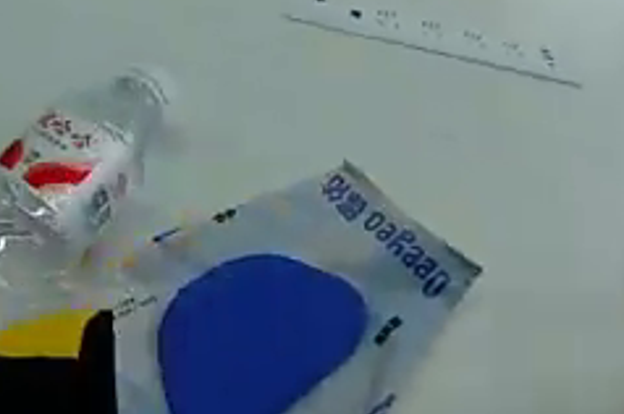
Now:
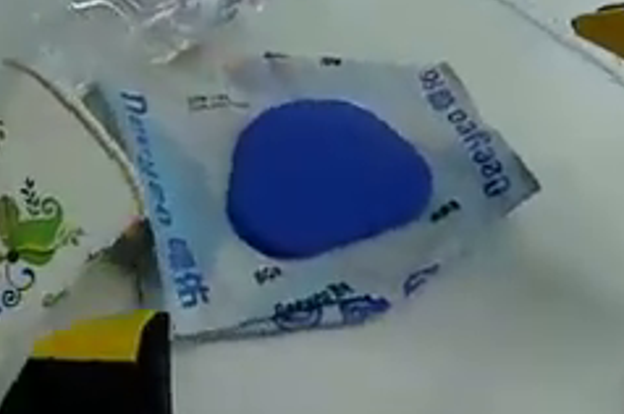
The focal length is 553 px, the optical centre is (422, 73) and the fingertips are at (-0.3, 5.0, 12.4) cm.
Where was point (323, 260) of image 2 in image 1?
out of view
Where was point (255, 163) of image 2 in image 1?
[181, 356]
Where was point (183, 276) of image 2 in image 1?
out of view
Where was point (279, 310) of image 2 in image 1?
out of view
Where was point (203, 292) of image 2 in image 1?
out of view
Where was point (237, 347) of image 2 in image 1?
out of view
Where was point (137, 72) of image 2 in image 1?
[44, 297]
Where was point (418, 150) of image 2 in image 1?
[341, 276]
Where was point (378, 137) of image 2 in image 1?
[296, 277]
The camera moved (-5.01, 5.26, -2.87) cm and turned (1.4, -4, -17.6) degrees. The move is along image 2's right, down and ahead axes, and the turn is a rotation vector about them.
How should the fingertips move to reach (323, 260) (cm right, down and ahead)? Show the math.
In image 1: out of view, so can't triangulate
Depth ≈ 22.5 cm
Right of the camera ≈ -4.2 cm
Down from the camera ≈ 8.1 cm
Offset = (right, down, depth) - fingertips = (-4.2, 8.1, 22.5) - (-0.3, 5.0, 12.4) = (-3.9, 3.1, 10.1) cm
Between the fingers? no
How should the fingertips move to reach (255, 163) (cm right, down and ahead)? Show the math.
In image 1: (181, 356)
Lens distortion: too large to triangulate
Depth ≈ 23.1 cm
Right of the camera ≈ -7.3 cm
Down from the camera ≈ 3.9 cm
Offset = (right, down, depth) - fingertips = (-7.3, 3.9, 23.1) - (-0.3, 5.0, 12.4) = (-7.0, -1.1, 10.7) cm
Between the fingers? no
